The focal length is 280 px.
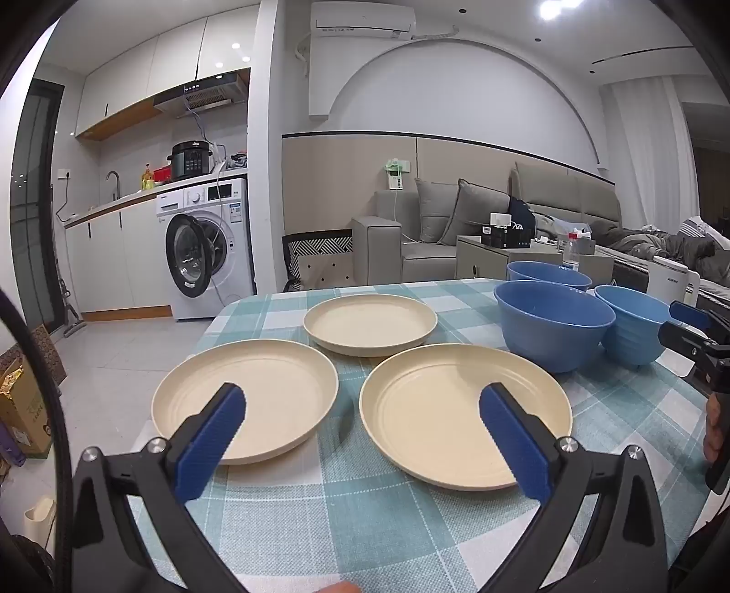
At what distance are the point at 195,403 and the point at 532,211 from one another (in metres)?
2.04

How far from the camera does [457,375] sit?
0.935 ft

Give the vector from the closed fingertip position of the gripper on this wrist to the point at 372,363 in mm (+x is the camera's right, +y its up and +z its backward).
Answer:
(13, -39, -207)

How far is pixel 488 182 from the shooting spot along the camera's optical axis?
82.22 inches

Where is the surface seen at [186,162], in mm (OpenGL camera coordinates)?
(-1096, 879, -1328)

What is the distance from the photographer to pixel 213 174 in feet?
4.46

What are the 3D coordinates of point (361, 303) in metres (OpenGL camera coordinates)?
(-0.002, -0.001, -0.497)

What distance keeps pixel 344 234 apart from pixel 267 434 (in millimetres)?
1978

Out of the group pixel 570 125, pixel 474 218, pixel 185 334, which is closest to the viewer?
pixel 185 334

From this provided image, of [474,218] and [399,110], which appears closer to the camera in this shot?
[474,218]

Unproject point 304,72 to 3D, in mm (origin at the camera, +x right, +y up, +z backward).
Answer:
(-467, 1840, -1635)

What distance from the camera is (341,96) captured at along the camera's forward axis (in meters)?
1.76

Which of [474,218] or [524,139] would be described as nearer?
[474,218]

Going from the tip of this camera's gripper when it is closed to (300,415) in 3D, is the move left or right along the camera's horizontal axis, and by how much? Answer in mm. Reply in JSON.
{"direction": "left", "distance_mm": 59}

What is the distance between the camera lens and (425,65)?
1.71 metres

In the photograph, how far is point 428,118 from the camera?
1883mm

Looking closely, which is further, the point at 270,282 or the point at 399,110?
the point at 399,110

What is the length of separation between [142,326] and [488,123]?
320.9 cm

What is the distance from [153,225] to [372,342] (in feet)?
5.96

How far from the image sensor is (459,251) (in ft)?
4.00

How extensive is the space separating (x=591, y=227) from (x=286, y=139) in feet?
7.89

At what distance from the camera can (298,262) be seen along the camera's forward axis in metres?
2.12

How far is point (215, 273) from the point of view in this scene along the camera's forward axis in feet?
4.94

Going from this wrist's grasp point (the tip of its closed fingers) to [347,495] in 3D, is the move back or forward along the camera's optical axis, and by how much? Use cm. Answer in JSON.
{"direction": "forward", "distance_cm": 3.5}

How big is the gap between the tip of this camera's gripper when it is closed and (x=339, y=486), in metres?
0.11

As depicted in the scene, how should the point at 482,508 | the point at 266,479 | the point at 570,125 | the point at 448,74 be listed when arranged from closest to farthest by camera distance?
the point at 482,508, the point at 266,479, the point at 448,74, the point at 570,125

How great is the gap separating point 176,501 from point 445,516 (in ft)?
0.56
